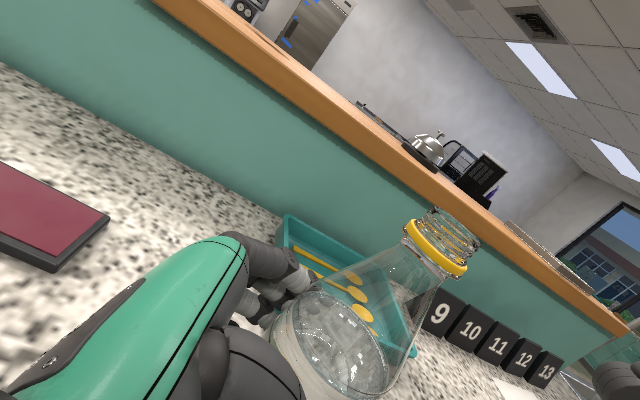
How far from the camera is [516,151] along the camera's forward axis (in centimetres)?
697.5

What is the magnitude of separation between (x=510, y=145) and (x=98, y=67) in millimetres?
7903

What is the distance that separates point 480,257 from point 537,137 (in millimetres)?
7751

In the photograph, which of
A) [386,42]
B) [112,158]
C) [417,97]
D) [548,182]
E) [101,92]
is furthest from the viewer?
[548,182]

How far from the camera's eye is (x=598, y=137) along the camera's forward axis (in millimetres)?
5101

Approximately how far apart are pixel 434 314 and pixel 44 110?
0.629m

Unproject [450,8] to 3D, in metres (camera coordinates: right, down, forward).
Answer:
(1.986, -2.915, 4.849)

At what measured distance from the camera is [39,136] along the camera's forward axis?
338 millimetres

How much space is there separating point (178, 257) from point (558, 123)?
7399mm

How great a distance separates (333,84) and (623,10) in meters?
4.074

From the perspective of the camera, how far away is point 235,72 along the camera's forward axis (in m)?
0.424

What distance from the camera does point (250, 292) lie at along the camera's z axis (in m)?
0.197

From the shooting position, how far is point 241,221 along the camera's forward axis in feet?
1.496

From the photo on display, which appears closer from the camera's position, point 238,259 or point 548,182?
point 238,259

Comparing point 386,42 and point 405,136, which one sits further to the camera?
point 405,136

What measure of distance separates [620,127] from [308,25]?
452.2cm

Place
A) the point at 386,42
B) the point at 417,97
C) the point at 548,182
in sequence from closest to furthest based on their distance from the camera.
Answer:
the point at 386,42, the point at 417,97, the point at 548,182

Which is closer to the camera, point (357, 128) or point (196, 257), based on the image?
point (196, 257)

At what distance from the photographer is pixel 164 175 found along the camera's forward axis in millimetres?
424

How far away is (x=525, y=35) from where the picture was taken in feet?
12.971

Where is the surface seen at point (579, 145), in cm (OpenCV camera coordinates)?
(496.2, -104.2, 609.1)

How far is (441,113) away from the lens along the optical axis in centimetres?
639.5

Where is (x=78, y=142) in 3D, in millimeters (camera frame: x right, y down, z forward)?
(-280, -67, 369)
